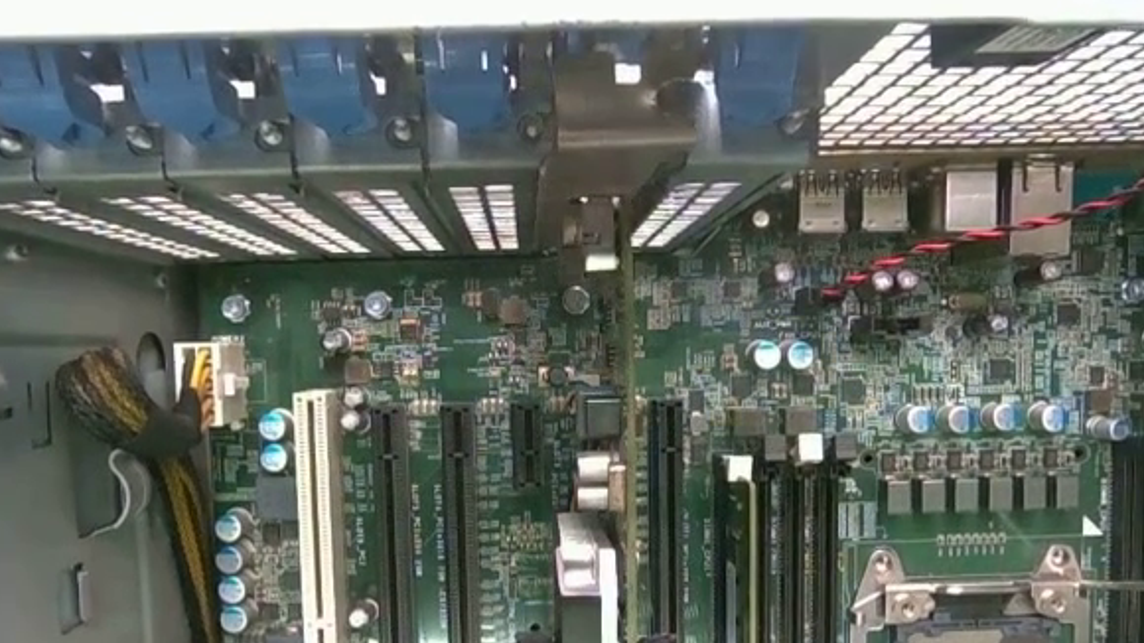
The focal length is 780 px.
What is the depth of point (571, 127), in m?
0.121
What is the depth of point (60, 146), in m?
0.117
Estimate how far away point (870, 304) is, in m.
0.233
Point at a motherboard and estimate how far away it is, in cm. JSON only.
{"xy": [888, 472], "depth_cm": 23.7}
